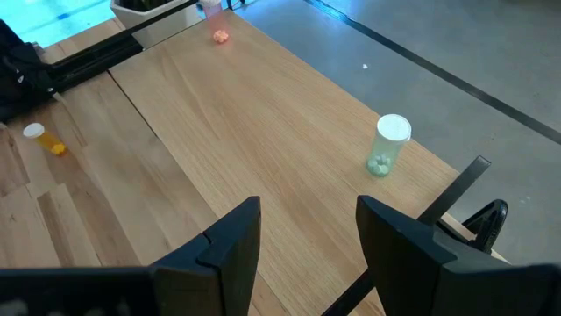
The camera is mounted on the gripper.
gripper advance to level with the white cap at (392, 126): 12 centimetres
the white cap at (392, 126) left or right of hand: right
